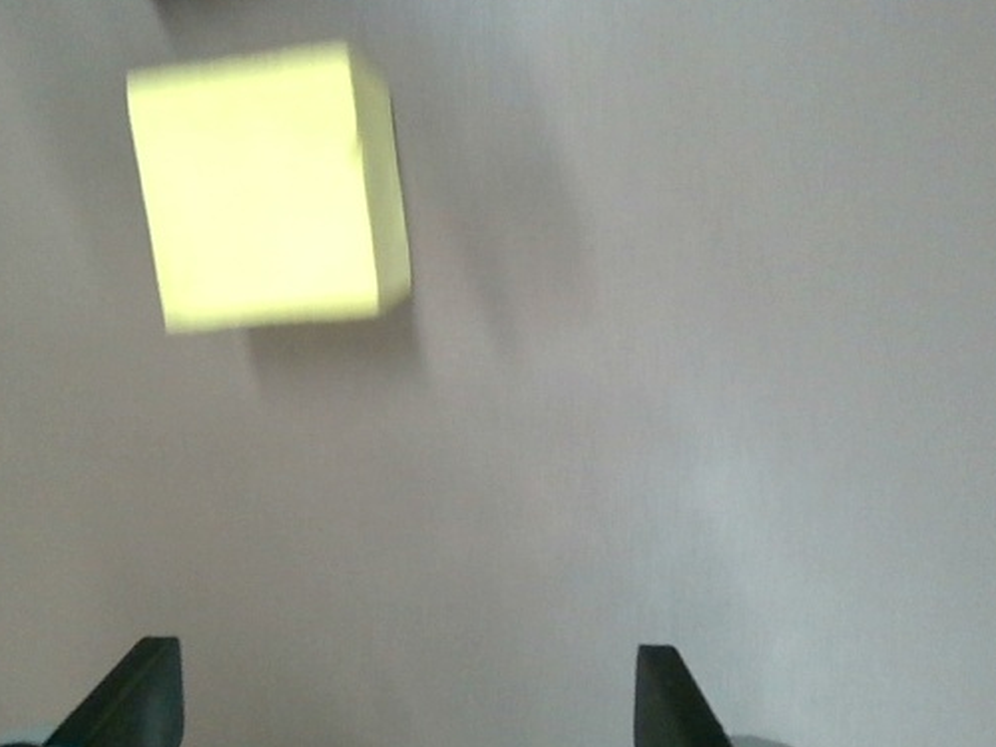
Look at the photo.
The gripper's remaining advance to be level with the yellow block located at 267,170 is 4 cm.
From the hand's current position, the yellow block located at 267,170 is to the left.
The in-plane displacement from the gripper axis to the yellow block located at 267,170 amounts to 4 cm left and 12 cm up.
